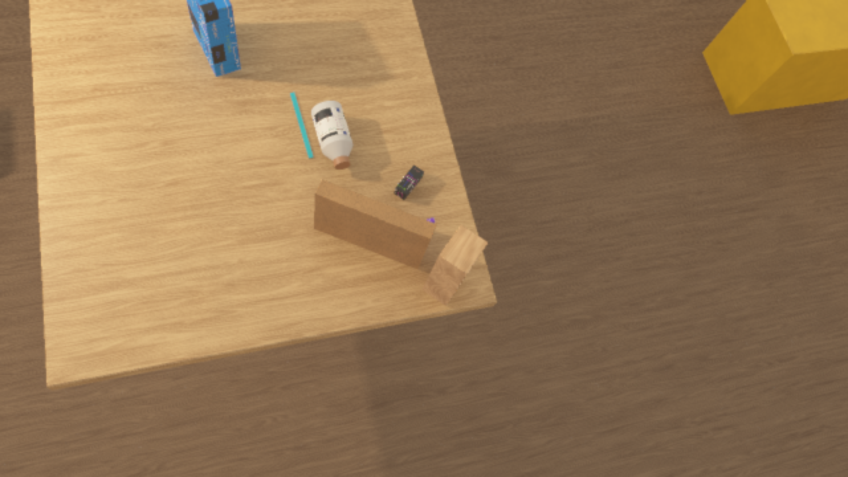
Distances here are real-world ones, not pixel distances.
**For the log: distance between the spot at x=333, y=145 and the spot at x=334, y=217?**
161 millimeters

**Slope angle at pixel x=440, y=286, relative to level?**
90 deg

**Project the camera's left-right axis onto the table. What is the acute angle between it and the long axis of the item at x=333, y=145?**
73 deg

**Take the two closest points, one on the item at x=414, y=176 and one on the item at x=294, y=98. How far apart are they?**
167 millimeters

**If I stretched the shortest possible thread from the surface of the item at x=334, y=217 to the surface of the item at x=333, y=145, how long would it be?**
88 millimeters

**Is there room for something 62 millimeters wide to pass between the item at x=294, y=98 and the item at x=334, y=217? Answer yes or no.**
yes

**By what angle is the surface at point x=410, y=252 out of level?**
90 deg

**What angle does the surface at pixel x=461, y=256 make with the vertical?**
90 deg

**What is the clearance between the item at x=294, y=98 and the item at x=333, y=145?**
22 millimeters

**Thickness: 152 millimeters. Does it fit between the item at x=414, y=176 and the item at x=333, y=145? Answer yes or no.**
no

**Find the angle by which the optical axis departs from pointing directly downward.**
24 deg

